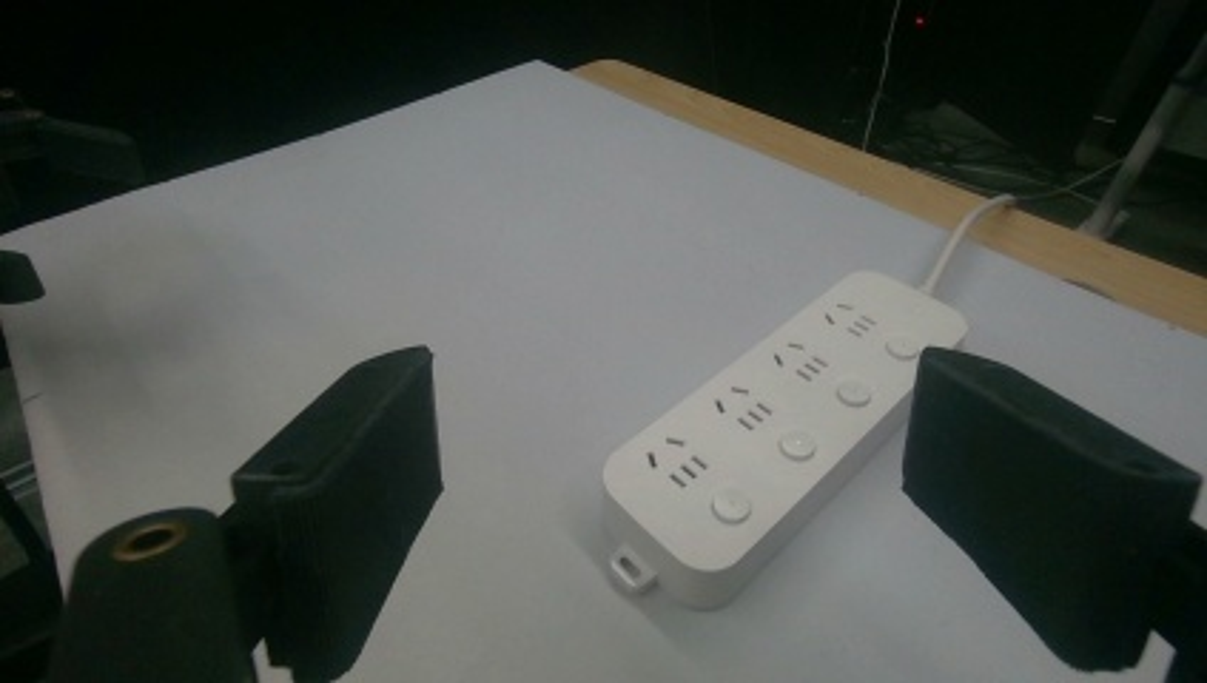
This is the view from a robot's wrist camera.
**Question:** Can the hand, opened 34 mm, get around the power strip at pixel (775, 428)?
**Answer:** no

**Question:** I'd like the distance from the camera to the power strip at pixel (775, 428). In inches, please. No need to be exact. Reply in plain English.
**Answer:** Measured from the camera, the power strip at pixel (775, 428) is 10 in away.

